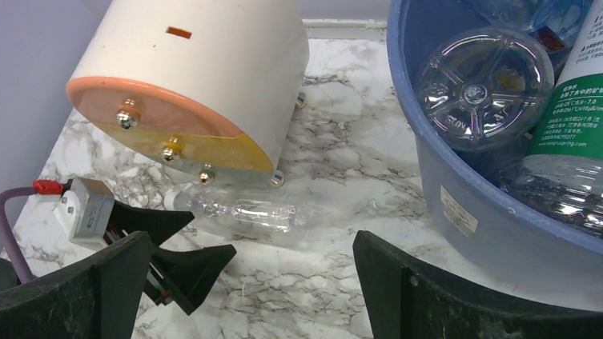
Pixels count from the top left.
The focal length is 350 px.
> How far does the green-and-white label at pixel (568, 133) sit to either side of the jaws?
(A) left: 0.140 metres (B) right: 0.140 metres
B
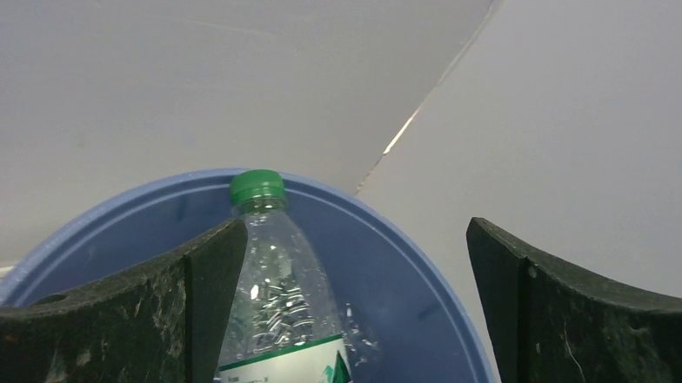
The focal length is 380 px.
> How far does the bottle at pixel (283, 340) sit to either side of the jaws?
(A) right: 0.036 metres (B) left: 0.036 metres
B
